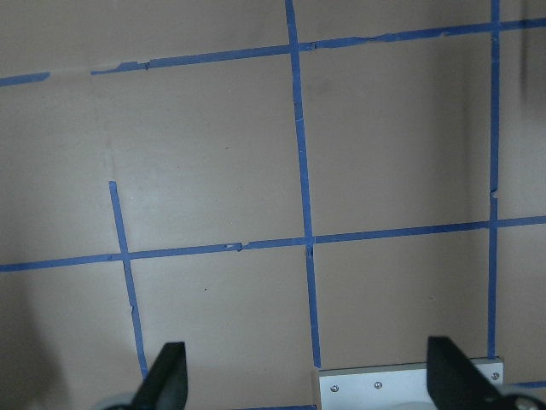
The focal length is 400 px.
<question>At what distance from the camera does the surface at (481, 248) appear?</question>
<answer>0.518 meters</answer>
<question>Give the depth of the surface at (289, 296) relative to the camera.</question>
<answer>0.538 meters</answer>
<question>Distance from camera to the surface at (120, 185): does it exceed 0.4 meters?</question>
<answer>Yes</answer>
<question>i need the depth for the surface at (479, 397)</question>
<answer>0.109 meters</answer>
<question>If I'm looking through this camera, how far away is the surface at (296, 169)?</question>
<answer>0.503 meters</answer>
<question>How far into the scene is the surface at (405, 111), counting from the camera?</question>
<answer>0.486 meters</answer>
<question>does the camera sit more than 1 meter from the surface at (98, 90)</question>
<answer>No</answer>
